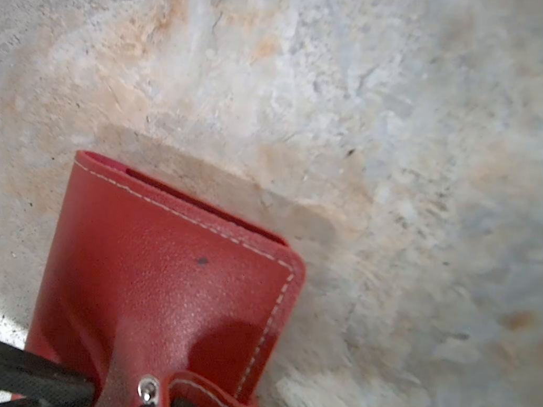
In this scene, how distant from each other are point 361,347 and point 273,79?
71 mm

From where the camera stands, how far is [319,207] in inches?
4.06

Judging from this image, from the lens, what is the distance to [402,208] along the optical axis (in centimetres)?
10.0

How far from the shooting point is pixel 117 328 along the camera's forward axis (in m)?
0.099

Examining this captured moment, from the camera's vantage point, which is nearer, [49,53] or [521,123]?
[521,123]

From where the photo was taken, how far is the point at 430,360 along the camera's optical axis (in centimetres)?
9.8

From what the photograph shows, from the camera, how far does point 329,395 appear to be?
0.333ft

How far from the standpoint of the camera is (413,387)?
9.8cm

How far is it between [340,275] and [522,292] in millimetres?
36

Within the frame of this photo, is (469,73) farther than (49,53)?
No

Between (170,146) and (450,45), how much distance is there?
74mm

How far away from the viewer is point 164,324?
9.6cm

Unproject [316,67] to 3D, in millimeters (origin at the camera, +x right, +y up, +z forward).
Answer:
(10, 34, 104)

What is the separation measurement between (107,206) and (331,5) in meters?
0.080

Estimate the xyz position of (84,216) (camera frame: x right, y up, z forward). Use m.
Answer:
(-0.058, -0.004, 0.100)

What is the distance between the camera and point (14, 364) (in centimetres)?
8.0

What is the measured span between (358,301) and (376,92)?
0.163 feet

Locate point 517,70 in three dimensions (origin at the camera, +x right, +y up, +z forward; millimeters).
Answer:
(49, 26, 96)

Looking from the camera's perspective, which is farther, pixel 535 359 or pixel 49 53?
pixel 49 53

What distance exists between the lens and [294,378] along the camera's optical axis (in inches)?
4.07

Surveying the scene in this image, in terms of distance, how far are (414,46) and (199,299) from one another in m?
0.078
